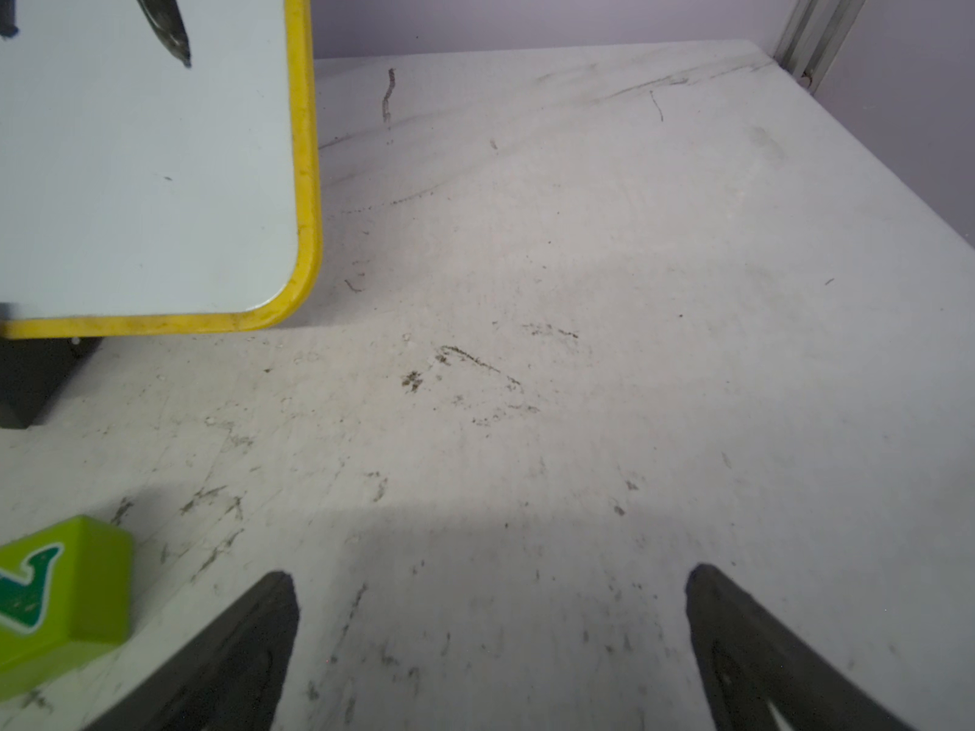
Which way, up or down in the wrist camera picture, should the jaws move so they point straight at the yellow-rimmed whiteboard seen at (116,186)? Up, in the camera frame.
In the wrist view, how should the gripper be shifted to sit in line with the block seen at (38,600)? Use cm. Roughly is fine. Correction is 10 centimeters left and 0 centimeters down.
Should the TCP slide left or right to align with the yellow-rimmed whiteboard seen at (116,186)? Left.
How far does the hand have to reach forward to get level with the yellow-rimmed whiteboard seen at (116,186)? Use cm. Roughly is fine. That'd be 7 centimeters.
